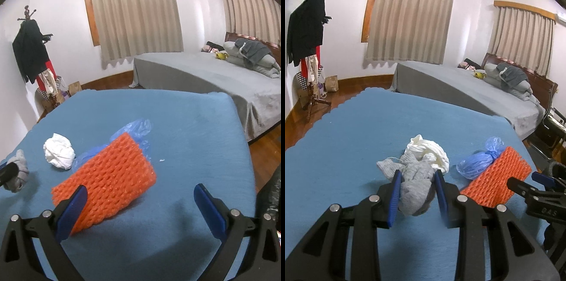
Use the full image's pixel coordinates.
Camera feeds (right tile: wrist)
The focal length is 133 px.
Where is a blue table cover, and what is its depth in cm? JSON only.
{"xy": [341, 151], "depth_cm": 21.9}
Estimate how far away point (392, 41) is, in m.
1.749
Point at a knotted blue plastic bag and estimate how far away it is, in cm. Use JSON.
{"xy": [477, 162], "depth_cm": 20.3}
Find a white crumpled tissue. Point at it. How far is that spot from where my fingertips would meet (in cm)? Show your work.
Where the fingertips would meet: at (418, 176), depth ≈ 13.1 cm
White crumpled tissue: at (430, 151), depth ≈ 18.8 cm
Forward = object depth - fingertip depth = 18.8 - 13.1 = 5.7 cm
Right of the fingertips ≈ 1.7 cm
Down from the fingertips ≈ -2.1 cm
Straight-line distance = √(forward² + right² + down²) = √(5.7² + 1.7² + (-2.1)²) = 6.3 cm
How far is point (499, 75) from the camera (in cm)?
136.2
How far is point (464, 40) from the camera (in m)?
2.347
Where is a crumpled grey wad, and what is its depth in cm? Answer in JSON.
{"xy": [415, 194], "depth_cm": 9.8}
